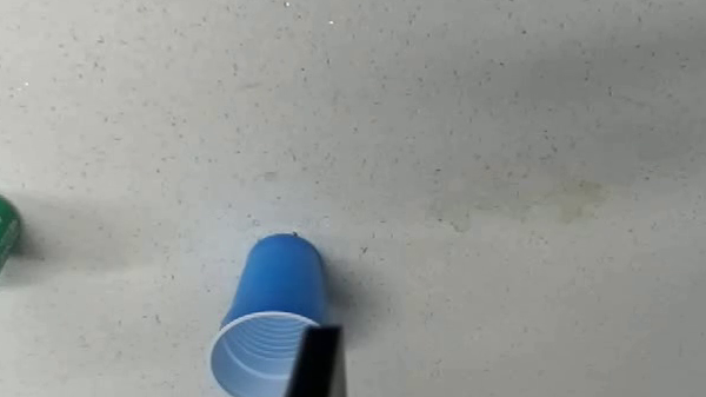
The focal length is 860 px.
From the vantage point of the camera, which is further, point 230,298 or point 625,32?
point 230,298

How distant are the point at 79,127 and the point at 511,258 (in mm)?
332

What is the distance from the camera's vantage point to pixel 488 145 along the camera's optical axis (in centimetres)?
62.4

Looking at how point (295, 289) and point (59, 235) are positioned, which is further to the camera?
point (59, 235)

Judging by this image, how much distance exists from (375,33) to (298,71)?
5.9cm

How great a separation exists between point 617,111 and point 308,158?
8.77 inches

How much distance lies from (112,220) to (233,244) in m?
0.090

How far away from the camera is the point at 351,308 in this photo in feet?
2.289

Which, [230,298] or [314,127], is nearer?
[314,127]

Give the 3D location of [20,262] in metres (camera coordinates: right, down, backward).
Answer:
(-0.252, 0.050, -0.674)

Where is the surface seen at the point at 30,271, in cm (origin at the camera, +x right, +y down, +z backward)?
(-24.6, 5.7, -67.8)

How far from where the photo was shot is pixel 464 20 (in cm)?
57.6

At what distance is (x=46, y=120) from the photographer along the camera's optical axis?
0.615m

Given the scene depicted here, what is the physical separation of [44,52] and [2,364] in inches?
11.11

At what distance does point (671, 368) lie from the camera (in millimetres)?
734

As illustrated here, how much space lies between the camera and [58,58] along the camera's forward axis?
592 millimetres

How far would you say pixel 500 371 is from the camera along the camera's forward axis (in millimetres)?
734

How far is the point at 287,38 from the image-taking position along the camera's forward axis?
0.584 m

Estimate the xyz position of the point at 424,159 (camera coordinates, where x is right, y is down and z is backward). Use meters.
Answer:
(0.052, -0.028, -0.630)

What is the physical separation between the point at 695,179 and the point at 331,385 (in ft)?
1.866

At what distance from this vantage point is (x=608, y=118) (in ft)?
2.007
